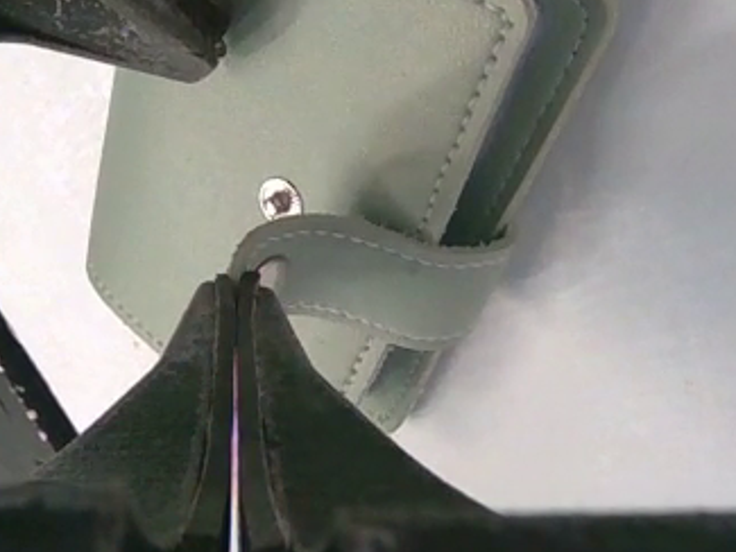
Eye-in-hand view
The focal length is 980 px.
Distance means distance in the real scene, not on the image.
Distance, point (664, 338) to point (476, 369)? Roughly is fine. approx. 37 millimeters
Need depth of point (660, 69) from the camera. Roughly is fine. approx. 141 millimeters
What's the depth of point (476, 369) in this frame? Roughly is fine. approx. 188 millimeters
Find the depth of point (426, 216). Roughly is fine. approx. 146 millimeters
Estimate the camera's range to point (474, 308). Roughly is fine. approx. 161 millimeters
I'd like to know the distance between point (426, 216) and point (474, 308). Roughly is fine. approx. 21 millimeters
